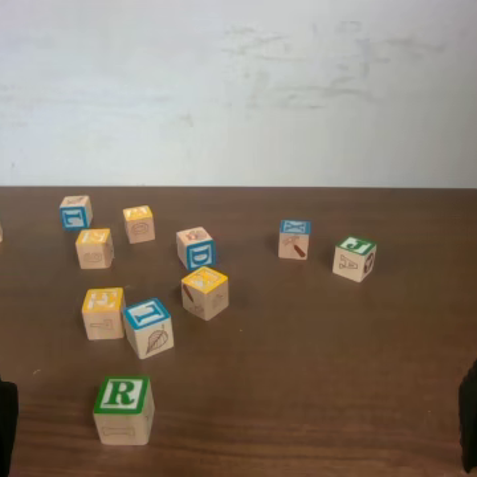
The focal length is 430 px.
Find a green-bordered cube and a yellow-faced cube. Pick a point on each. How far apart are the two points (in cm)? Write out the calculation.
Green-bordered cube: pixel (125, 398), depth: about 26.6 cm
Yellow-faced cube: pixel (204, 285), depth: about 36.8 cm
Offset in the image plane: about 7.5 cm
Depth offset = 36.8 - 26.6 = 10.2 cm
Total distance = sqrt(offset in the image plane^2 + depth offset^2) = sqrt(7.5^2 + 10.2^2) = 12.7 cm
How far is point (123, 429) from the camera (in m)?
0.265
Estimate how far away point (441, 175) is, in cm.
60.8
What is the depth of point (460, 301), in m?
0.389
